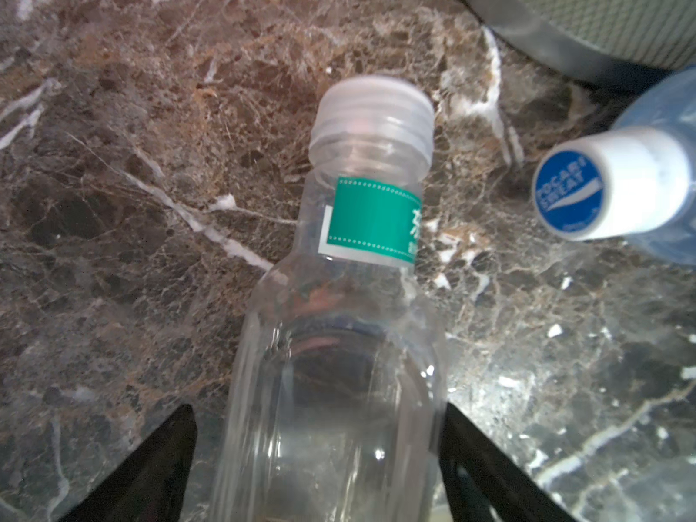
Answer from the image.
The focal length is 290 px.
Q: On a slide of this picture viewed from its printed side, which way from the pale ribbed bottle cap at (369, 105) is the white-capped blue-labelled bottle at (644, 182), left or right?
A. left
B. right
A: B.
Q: Tapping the white-capped blue-labelled bottle at (644, 182) on its left side as the camera sees it: will that move the white-capped blue-labelled bottle at (644, 182) away from the pale ribbed bottle cap at (369, 105)?
A. yes
B. no
A: A.
